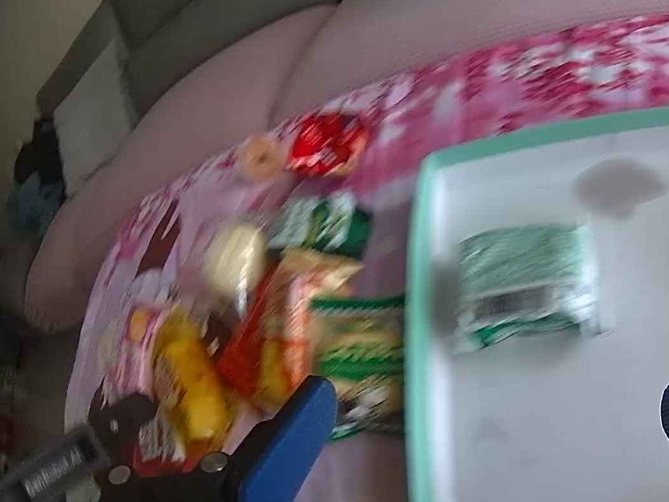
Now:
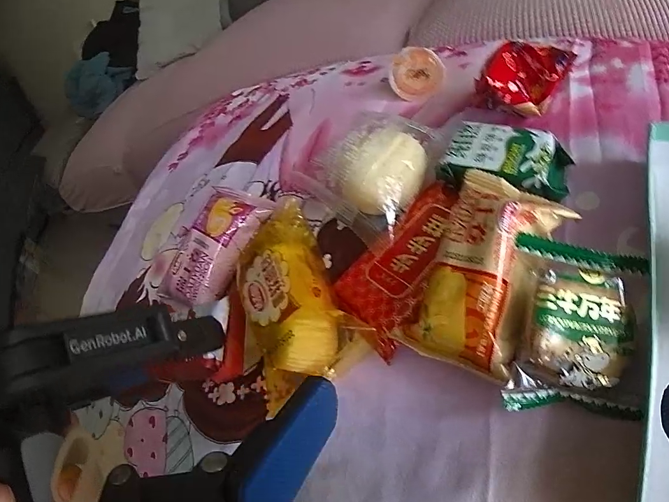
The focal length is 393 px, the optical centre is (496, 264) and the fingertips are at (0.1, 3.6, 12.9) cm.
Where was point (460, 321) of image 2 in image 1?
[278, 380]
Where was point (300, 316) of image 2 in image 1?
[191, 397]
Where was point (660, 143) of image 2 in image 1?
[439, 171]
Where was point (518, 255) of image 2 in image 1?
[313, 316]
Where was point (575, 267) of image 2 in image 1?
[353, 318]
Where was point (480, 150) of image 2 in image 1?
[291, 228]
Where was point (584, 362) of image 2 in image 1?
[363, 399]
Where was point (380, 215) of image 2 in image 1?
[234, 302]
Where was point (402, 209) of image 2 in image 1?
[251, 291]
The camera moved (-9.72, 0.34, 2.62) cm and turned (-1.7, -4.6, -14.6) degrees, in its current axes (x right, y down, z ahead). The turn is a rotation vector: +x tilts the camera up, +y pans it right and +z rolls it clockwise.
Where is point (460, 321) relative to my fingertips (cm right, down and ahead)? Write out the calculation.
Match in image 1: (278, 380)
Lens distortion: too large to triangulate
Depth by eye ≈ 16.5 cm
Right of the camera = (x − centre x) × depth / focal length = (460 − 496) × 16.5 / 393 = -1.5 cm
Down from the camera = (y − centre y) × depth / focal length = (321 − 264) × 16.5 / 393 = 2.4 cm
From the fingertips = (right, down, depth) − fingertips = (-1.5, 2.4, 16.5) − (0.1, 3.6, 12.9) = (-1.6, -1.2, 3.6) cm
Between the fingers? no
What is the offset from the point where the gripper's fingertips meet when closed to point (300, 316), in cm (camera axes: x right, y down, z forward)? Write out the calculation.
Match in image 1: (191, 397)
Lens distortion: too large to triangulate
Depth by eye ≈ 16.8 cm
Right of the camera ≈ -9.2 cm
Down from the camera ≈ 2.5 cm
From the fingertips = (right, down, depth) − fingertips = (-9.2, 2.5, 16.8) − (0.1, 3.6, 12.9) = (-9.3, -1.1, 3.9) cm
Between the fingers? no
